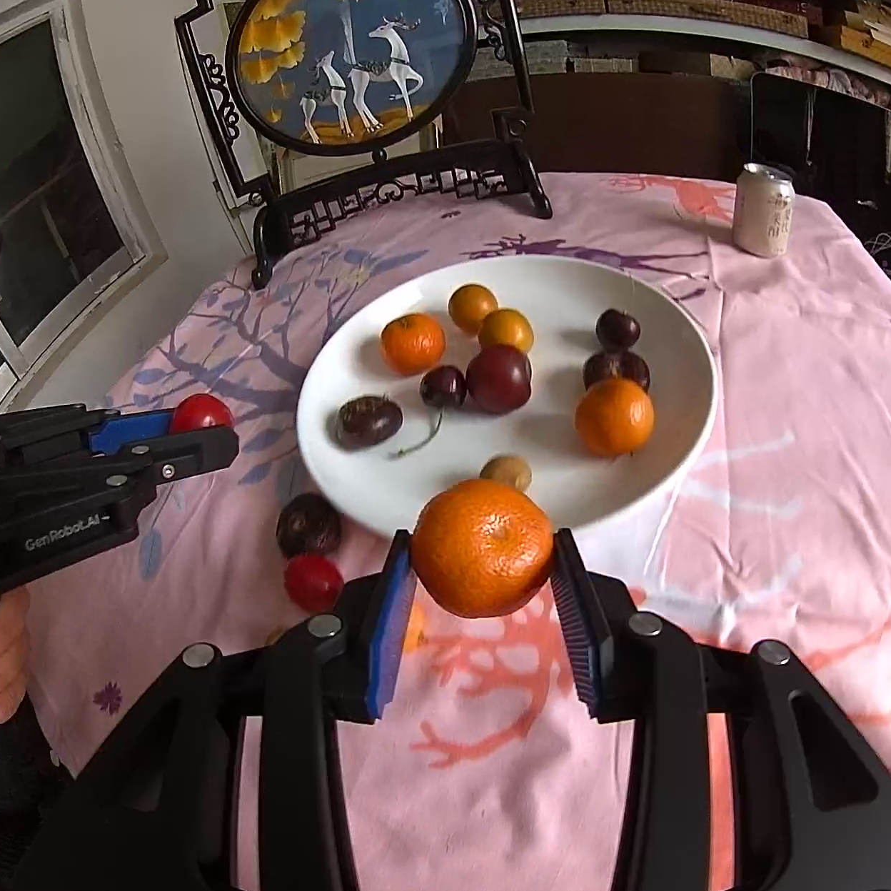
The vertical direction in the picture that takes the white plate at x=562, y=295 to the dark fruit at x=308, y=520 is down.
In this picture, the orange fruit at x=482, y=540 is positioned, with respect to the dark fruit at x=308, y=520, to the right.
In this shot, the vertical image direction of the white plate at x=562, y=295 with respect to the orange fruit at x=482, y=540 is up.
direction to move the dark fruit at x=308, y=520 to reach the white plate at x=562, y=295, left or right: right
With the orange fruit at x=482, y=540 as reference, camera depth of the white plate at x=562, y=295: farther.
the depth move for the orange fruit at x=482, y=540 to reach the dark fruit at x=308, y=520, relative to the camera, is farther
